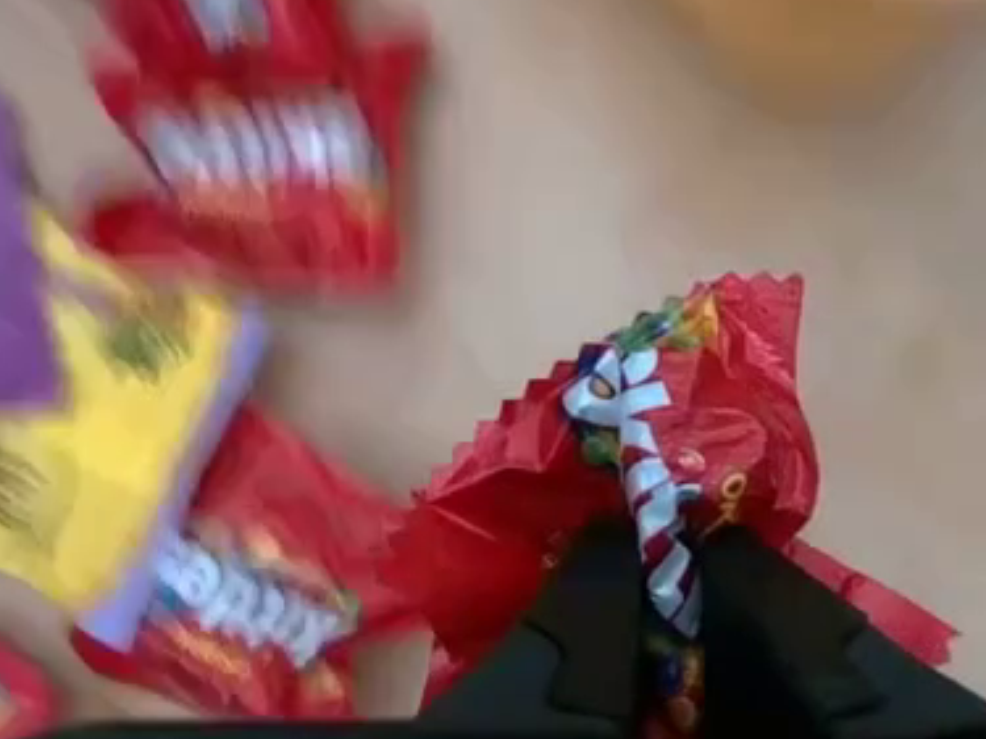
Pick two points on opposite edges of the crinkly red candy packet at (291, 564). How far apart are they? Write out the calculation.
Physical size: about 6.0 cm
Opposite edges: (190, 704), (354, 479)
Apparent size = sqrt((354 - 190)^2 + (704 - 479)^2) = 278 px
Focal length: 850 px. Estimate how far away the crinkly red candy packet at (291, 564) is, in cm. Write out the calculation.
Distance from the camera = focal length * physical size / apparent size = 850 * 6.0 / 278 = 18.3 cm
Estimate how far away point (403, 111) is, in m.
0.20
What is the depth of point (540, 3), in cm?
21.2
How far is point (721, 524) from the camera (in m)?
0.10
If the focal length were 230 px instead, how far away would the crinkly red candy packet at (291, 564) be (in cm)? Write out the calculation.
Distance from the camera = focal length * physical size / apparent size = 230 * 6.0 / 278 = 5.0 cm
